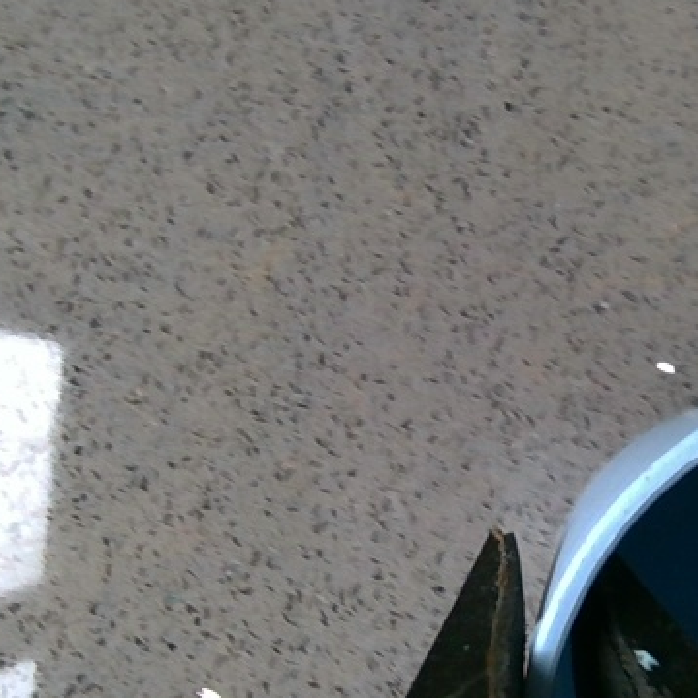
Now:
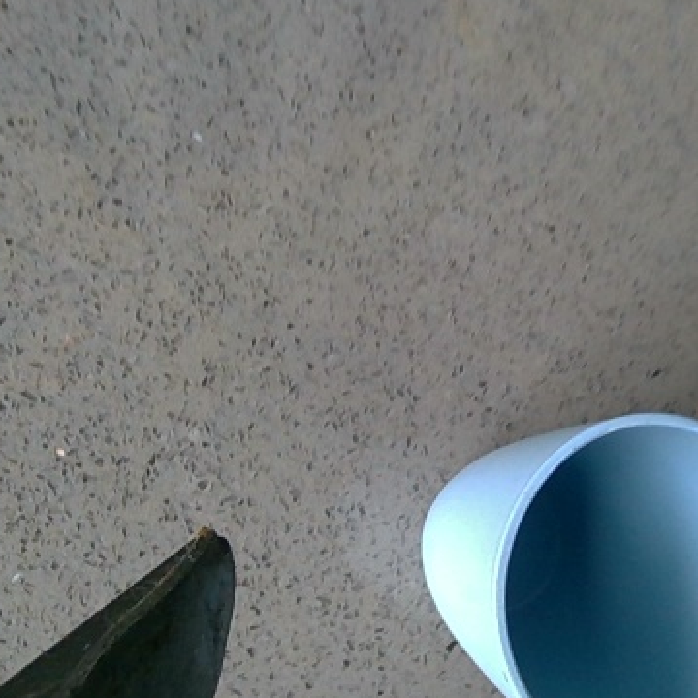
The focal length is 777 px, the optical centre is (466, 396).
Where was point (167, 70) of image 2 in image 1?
out of view
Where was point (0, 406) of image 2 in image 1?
[601, 306]
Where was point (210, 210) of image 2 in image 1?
out of view
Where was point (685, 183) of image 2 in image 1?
out of view
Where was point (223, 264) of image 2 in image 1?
out of view
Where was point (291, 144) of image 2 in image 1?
out of view
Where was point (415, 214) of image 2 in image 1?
out of view
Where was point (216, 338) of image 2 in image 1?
out of view
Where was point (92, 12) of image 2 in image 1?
out of view
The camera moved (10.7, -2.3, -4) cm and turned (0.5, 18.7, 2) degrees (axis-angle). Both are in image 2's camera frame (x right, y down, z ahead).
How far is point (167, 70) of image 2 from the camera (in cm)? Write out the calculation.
Same point in image 1: out of view, so can't triangulate
Depth: about 25.1 cm
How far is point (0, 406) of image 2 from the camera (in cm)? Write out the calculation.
Same point in image 1: (601, 306)
Lens distortion: small
Corrected for the turn = (601, 306) rotated by (-0.5, -18.7, -2) degrees = (342, 313)
Parallax in x = 342 - 0 = 342 px
Pixels from centre = 342 - 466 = -124 px
Depth = (focal length * move right - pixels from centre * move ahead) / parallax = (777 * 10.7 - (-124) * (-4)) / 342 = (8313.9 - 496) / 342 = 7817.9 / 342 = 22.9 cm
